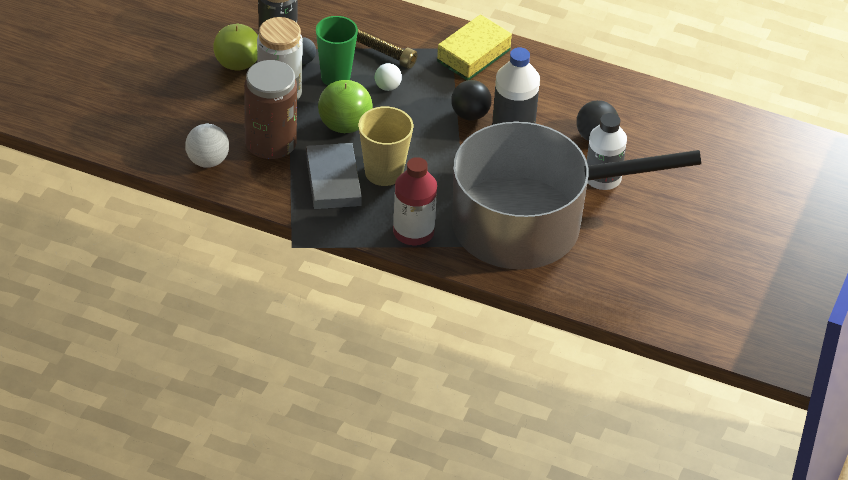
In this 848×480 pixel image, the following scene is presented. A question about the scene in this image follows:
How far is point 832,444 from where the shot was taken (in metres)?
4.13

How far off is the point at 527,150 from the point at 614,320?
319mm

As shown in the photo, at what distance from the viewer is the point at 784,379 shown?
3.74 m

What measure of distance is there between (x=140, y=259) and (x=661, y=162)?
52.14 inches

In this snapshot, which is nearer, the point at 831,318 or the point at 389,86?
the point at 831,318

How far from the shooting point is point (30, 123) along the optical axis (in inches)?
159.07

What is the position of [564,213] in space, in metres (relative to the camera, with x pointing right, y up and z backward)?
(0.205, 0.039, -3.810)

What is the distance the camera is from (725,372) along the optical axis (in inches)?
147.63

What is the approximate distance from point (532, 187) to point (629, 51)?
1.36 metres

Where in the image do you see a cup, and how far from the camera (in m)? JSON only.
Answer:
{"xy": [336, 47], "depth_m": 4.052}

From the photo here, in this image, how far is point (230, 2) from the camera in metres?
4.26

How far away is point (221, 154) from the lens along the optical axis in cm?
395.6

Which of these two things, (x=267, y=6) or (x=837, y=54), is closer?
(x=267, y=6)

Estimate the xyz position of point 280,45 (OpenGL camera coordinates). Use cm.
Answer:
(-22.0, 29.8, -399.3)

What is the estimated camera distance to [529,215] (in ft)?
12.42

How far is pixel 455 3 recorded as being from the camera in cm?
536.4

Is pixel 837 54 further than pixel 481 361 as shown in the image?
Yes

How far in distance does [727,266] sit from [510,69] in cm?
44.5
